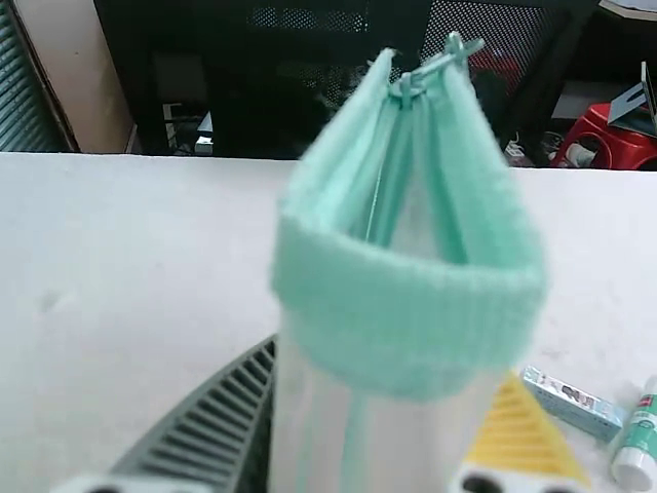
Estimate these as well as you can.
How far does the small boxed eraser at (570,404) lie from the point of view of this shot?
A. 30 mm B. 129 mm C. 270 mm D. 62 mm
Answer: C.
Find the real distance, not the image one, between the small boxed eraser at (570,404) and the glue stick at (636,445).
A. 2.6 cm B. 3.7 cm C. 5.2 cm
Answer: B.
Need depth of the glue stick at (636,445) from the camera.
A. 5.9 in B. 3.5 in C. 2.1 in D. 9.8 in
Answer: D.
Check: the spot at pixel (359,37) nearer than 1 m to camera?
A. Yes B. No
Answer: A.
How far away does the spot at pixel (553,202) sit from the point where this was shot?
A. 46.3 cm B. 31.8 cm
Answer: A.
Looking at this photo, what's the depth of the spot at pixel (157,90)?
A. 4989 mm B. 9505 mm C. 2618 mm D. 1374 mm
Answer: D.
